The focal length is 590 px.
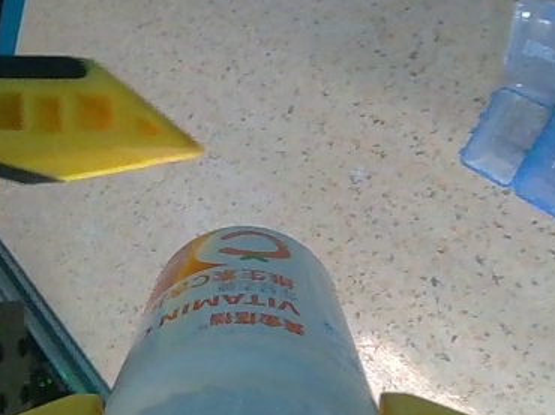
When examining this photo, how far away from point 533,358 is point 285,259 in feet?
0.676

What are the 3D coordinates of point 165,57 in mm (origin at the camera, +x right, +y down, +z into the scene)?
(-87, -116, 448)

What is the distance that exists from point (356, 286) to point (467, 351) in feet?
0.227

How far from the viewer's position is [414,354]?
31.5cm

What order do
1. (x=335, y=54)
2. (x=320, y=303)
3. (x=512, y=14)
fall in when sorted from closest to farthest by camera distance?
(x=320, y=303)
(x=512, y=14)
(x=335, y=54)

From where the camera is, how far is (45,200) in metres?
0.582

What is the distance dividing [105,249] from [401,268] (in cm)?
28.8

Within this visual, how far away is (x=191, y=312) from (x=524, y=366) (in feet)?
0.762

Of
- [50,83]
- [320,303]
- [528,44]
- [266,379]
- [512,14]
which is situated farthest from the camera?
[512,14]

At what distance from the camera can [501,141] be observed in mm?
264

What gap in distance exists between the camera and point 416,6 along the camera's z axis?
0.311 m

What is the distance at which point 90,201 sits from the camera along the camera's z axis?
524 millimetres

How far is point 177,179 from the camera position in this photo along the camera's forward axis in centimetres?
44.2

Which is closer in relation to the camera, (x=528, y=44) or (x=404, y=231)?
(x=528, y=44)

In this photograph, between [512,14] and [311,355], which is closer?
[311,355]

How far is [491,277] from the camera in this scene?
0.289 m

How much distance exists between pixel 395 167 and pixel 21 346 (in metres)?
0.209

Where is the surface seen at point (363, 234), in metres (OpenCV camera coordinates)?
(0.048, 0.015, 0.335)

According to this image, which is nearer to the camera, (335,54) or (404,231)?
(404,231)

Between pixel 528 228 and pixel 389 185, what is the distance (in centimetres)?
7.5

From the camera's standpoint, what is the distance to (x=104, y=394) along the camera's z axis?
0.519 meters

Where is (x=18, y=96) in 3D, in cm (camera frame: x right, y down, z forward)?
(-6.8, -2.9, 14.9)

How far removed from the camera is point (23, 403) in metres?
0.190
